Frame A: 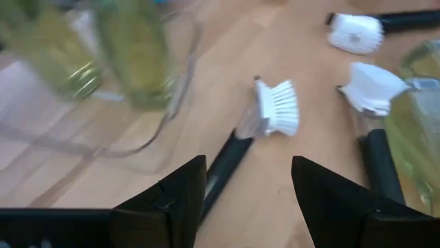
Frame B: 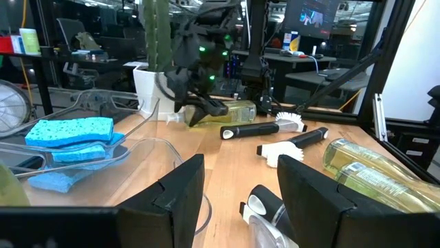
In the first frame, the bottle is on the left.
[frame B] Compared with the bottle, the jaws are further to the left in the image.
